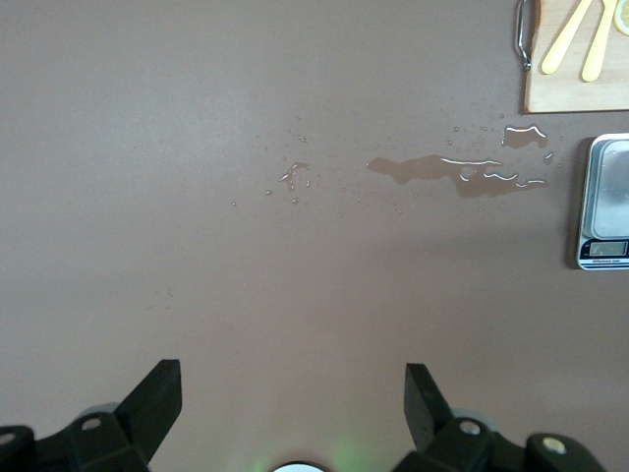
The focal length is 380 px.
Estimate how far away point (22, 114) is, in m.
0.57
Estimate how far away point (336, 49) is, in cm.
54.2
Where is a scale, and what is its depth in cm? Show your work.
Position in the image: (603, 231)
Opposite edges: (602, 136), (602, 268)
Span in pixels = 268 − 136 = 132 px
Physical span ≈ 20.0 cm
Distance from the camera = focal length × physical span ÷ span in pixels = 380 × 20.0 ÷ 132 = 57.6 cm
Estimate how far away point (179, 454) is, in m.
0.71
